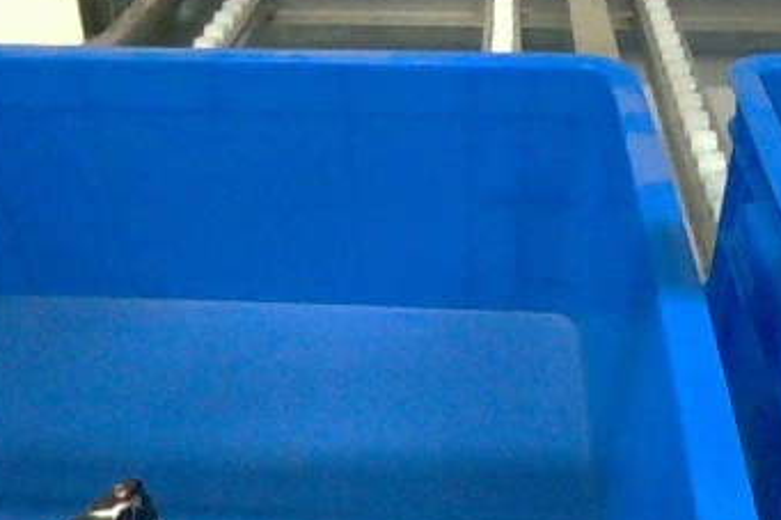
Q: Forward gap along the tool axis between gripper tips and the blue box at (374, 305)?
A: Projected onto the approach axis, the distance from the fingertips to the blue box at (374, 305) comes to 39.4 centimetres.
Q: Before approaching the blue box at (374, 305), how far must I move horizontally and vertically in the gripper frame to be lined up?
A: To center the blue box at (374, 305) on the tool axis, the gripper moves 6.0 centimetres to the left and 20.7 centimetres down.
